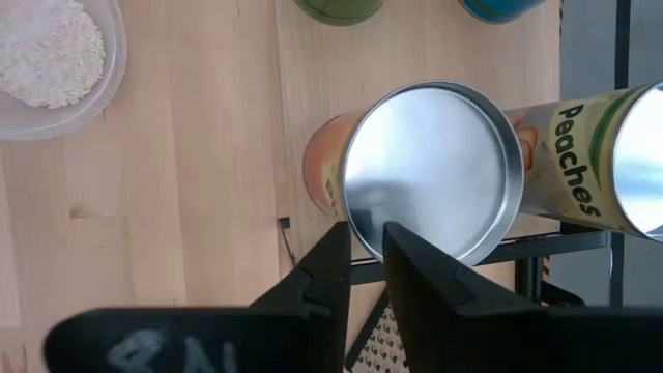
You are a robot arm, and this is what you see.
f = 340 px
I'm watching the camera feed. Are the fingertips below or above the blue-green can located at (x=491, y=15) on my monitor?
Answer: Below.
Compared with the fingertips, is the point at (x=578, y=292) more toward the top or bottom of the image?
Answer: Bottom.
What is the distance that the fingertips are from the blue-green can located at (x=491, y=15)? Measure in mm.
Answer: 186 mm.
